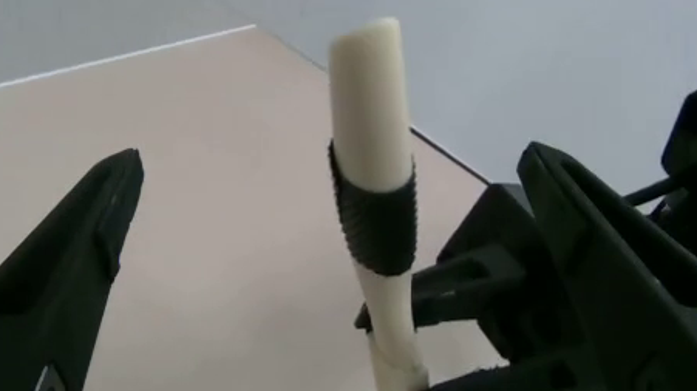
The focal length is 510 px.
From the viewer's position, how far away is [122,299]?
1.385 feet

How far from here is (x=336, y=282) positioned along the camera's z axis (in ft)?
1.864

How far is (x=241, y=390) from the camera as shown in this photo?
1.352 feet

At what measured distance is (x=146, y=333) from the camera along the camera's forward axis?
40.9 cm

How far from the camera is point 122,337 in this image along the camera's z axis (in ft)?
1.295

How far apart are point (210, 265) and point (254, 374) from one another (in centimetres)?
12.1

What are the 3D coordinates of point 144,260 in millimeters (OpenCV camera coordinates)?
(-194, 62, 463)

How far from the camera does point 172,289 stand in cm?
45.2

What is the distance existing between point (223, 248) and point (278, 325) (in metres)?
0.100

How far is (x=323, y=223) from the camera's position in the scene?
589mm

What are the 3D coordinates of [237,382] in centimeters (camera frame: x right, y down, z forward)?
(-9.4, 15.7, 41.6)

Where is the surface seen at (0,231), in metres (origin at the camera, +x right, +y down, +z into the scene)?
(-0.289, 0.030, 0.391)

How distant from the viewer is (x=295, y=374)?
450mm

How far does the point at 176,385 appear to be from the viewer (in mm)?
387
